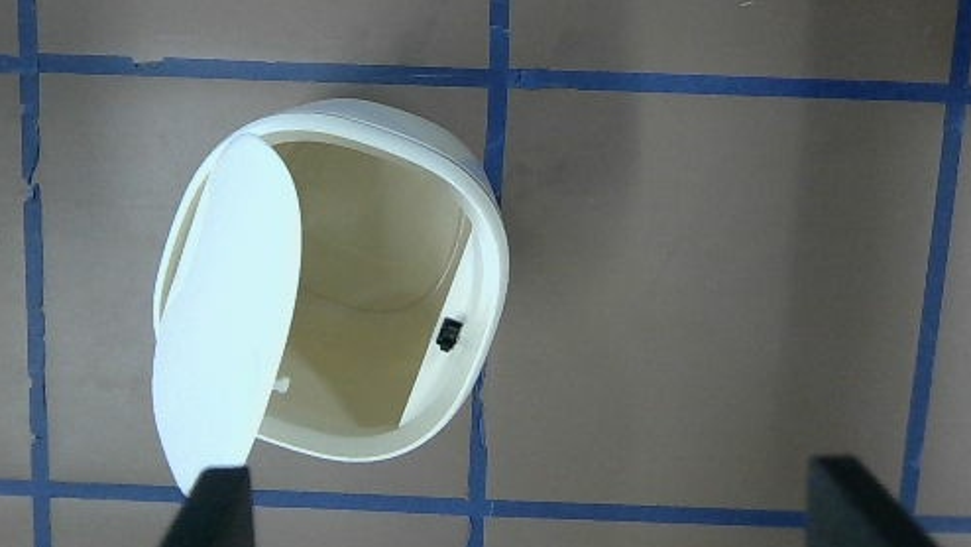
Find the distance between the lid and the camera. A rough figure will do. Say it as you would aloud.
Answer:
Twenty-nine centimetres.
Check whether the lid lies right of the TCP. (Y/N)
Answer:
N.
